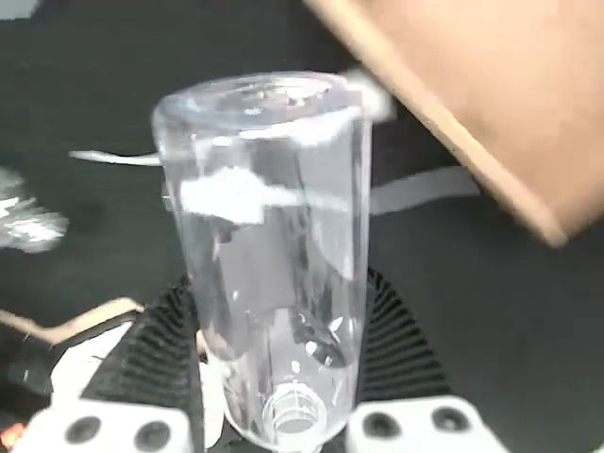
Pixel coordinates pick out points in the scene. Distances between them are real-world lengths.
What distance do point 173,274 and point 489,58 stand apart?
7.63 inches

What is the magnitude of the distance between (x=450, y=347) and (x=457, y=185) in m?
0.105

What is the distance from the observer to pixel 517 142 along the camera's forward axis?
0.689 ft

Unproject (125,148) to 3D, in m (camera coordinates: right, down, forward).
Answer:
(-0.085, -0.036, 0.212)

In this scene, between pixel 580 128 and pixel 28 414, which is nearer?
pixel 580 128

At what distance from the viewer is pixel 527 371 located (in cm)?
27.0

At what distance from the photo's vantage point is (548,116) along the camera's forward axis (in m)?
0.205

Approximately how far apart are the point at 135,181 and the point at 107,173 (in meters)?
0.014

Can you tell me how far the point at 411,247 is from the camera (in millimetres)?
236

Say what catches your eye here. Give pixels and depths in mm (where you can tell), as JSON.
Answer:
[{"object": "cardboard box", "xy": [491, 104], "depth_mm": 205}, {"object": "clear bottle", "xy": [264, 189]}]

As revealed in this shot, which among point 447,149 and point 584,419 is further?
point 584,419

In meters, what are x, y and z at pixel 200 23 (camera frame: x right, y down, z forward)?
(-0.043, -0.088, 0.191)

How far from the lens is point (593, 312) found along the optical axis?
0.254m

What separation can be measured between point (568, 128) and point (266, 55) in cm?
14.8

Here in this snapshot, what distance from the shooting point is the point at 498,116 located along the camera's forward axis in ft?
0.678

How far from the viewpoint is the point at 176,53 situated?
0.641ft

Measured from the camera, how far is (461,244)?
236mm
